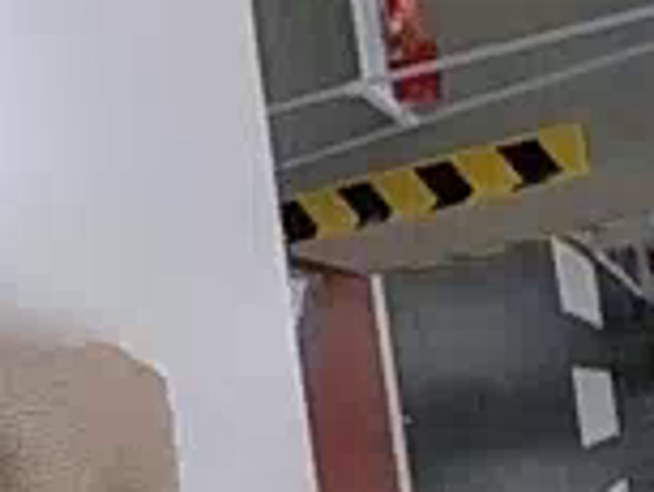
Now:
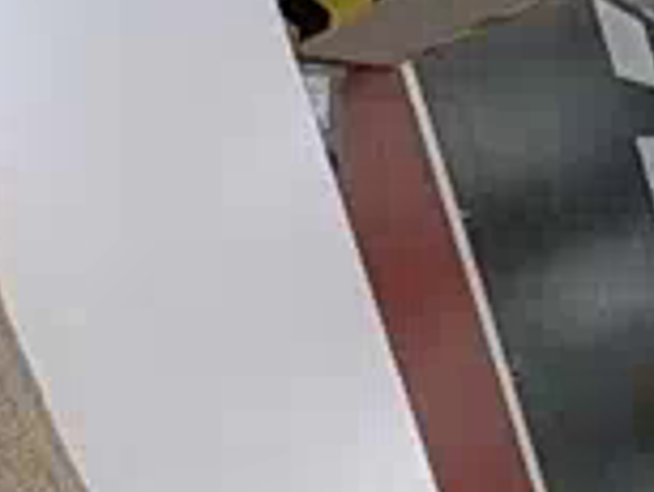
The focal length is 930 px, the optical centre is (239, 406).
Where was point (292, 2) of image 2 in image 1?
[289, 209]
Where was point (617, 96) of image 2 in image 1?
[560, 327]
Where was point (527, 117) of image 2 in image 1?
[476, 336]
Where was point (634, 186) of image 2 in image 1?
[564, 412]
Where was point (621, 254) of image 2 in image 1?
[544, 475]
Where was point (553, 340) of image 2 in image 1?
out of view
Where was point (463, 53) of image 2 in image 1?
[428, 271]
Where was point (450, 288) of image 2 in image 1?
[381, 486]
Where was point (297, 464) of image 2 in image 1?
out of view
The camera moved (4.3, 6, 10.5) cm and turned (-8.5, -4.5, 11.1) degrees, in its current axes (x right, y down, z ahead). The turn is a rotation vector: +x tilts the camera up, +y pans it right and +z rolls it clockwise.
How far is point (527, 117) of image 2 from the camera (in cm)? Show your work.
In image 1: (476, 336)
Lens distortion: small
Without the rotation = (476, 336) rotated by (8.5, 4.5, -11.1) degrees = (530, 138)
Disparity in y = 138 − 117 = 21 px
Pixels from centre = 138 − 406 = -268 px
Depth = (focal length × move down − pixels from centre × move ahead) / disparity = (930 × 6 − (-268) × 10.5) / 21 = (5580 − (-2814)) / 21 = 8394 / 21 = 399.7 cm
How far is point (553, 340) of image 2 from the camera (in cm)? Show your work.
In image 1: out of view, so can't triangulate
Depth by eye ≈ 349.8 cm
